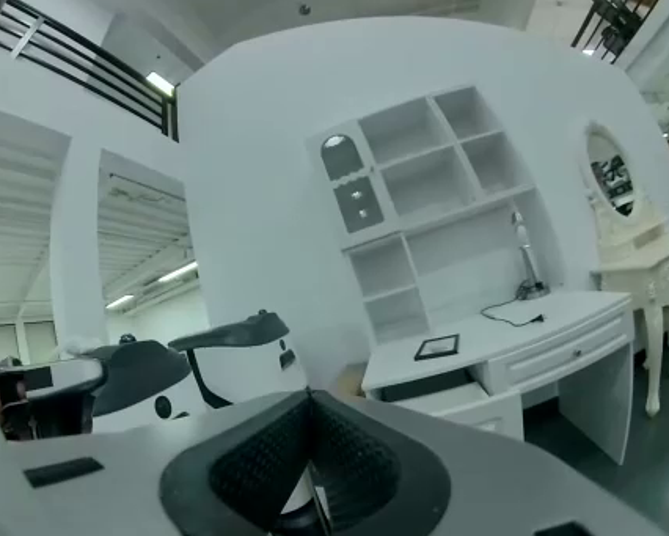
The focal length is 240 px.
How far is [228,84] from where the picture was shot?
1.725 m

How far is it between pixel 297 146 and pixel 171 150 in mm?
1224

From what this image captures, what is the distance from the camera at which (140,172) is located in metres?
1.406

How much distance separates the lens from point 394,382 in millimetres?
689

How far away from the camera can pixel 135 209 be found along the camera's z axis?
2.107 meters

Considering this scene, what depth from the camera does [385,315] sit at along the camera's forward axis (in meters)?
1.285

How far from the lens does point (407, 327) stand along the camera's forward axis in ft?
4.072

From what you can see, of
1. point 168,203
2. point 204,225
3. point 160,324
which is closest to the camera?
point 204,225

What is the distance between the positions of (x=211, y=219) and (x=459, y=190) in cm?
165.5

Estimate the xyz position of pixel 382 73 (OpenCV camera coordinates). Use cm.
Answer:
(35.2, -133.1, 137.5)

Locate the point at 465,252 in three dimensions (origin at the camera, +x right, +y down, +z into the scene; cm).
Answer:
(70.4, -8.6, 120.9)

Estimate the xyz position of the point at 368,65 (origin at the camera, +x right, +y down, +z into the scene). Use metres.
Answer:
(0.267, -1.434, 1.404)

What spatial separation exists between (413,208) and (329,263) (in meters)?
0.571

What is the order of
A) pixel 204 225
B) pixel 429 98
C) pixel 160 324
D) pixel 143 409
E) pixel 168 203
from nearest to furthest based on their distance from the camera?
pixel 143 409 < pixel 429 98 < pixel 204 225 < pixel 168 203 < pixel 160 324

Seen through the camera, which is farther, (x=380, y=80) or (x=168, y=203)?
(x=168, y=203)

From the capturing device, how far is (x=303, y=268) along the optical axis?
4.677 ft

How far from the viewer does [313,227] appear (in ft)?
4.680

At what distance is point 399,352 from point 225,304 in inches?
47.73

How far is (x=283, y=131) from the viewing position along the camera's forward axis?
1.525 meters

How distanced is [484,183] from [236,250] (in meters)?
1.590

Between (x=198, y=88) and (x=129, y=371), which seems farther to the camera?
(x=198, y=88)

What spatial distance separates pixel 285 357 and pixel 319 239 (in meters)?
0.713

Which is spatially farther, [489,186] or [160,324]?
[160,324]
